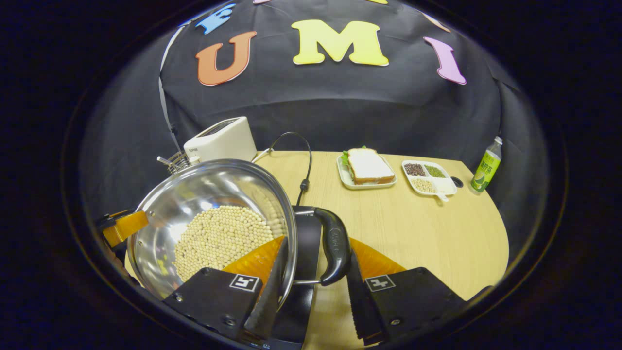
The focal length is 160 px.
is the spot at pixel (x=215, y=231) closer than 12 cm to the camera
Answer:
no
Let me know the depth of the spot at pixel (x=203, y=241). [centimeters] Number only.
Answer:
17.1
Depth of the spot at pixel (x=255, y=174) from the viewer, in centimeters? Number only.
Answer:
19.8
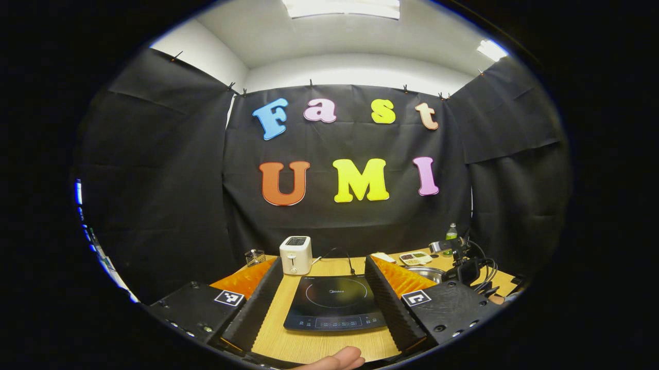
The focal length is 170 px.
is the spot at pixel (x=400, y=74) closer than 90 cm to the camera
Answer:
no
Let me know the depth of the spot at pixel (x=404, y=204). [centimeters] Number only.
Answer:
94.7
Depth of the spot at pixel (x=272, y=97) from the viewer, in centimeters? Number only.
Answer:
104.7
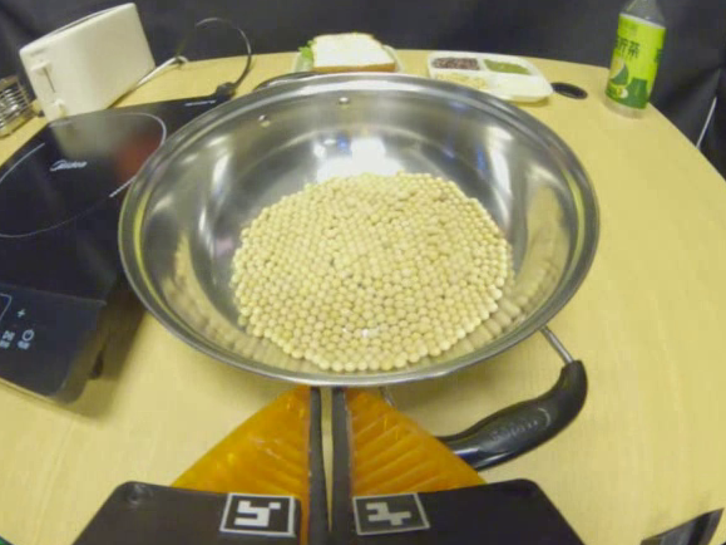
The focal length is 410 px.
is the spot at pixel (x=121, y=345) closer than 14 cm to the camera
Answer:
no
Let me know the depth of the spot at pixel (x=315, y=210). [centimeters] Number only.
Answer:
27.1
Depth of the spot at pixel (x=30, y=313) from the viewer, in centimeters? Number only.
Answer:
18.1
